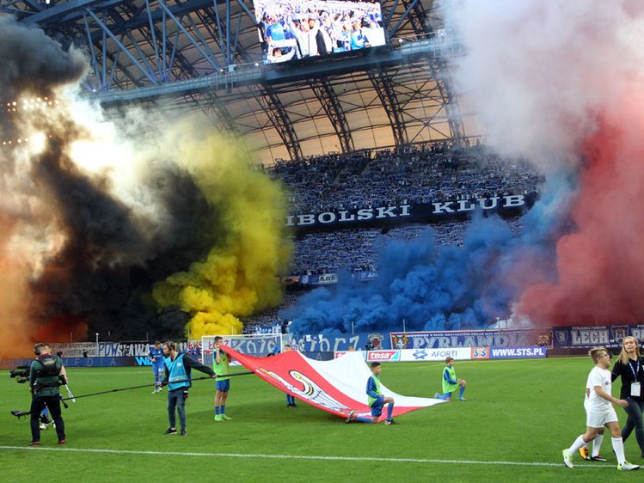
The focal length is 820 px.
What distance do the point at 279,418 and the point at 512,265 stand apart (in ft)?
119

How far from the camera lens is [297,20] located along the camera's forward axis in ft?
171

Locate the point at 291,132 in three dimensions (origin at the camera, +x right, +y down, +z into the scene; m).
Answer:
(-2.68, -9.64, 72.52)

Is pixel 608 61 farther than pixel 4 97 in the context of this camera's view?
No

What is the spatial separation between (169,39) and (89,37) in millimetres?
10812

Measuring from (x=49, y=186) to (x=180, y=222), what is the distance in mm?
9719

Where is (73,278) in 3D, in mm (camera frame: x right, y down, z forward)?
(-16509, 2487, 53650)

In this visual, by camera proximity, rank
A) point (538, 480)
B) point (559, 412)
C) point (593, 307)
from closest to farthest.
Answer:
point (538, 480) < point (559, 412) < point (593, 307)

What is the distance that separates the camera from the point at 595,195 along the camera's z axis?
44188mm

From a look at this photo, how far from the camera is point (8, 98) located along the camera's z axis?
46.2 m

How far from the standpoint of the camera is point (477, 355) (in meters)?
46.8

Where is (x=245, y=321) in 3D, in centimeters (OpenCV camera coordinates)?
(-576, 605, 6138)

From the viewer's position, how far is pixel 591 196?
44.6 meters

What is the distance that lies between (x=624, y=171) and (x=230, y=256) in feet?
91.0

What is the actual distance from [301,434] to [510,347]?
32611 millimetres

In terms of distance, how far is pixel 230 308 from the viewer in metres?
58.5

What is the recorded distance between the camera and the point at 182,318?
5586cm

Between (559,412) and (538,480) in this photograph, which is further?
(559,412)

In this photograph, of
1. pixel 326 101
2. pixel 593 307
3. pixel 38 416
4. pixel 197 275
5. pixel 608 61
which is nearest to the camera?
pixel 38 416

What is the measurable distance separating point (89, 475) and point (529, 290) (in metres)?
40.8

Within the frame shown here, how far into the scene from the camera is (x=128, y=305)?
5638 cm

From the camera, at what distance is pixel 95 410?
71.0 ft

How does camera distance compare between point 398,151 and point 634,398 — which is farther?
point 398,151
